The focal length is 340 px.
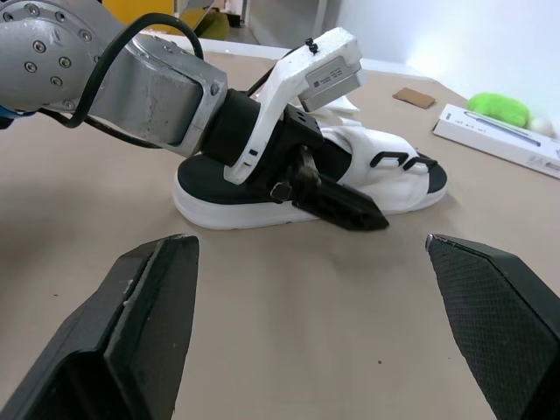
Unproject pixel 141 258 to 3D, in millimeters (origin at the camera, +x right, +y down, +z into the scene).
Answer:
(-30, 10, 74)

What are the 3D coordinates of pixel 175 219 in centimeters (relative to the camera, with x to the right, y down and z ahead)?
(-7.8, 0.5, 25.4)

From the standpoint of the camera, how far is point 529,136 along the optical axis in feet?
1.672

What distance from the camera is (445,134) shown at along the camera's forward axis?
50.4 cm

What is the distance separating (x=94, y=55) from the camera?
17.4 cm

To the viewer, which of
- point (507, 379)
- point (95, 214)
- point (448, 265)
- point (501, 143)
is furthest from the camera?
point (501, 143)

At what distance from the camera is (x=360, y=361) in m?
0.191

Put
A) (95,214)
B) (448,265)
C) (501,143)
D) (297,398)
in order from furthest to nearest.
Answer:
1. (501,143)
2. (95,214)
3. (297,398)
4. (448,265)

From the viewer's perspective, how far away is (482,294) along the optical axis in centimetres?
7.6

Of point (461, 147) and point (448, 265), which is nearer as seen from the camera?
point (448, 265)

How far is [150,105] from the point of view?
0.193 m

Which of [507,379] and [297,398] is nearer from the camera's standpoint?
[507,379]

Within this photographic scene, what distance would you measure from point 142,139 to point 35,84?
0.221 ft

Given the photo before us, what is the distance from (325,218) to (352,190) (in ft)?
0.084

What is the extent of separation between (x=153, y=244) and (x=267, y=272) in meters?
0.154

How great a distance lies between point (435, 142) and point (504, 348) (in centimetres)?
48.5

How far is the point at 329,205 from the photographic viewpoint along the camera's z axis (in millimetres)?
222

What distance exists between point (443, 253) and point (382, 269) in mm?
170

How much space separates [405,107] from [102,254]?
55.2cm

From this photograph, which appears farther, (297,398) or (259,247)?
(259,247)

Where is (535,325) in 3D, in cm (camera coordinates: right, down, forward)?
(4.5, 2.0, 6.1)

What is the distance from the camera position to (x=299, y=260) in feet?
0.814

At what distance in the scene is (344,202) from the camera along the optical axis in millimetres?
223
